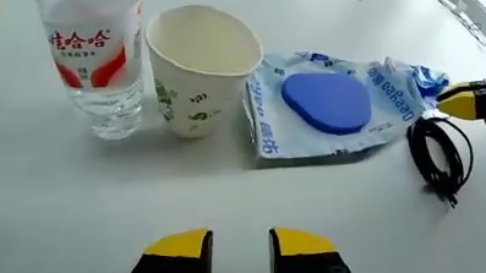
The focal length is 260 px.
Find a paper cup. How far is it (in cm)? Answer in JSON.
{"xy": [205, 52], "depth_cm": 18.3}
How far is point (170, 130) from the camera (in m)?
0.20
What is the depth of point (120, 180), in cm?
16.6
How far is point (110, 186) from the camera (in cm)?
16.2
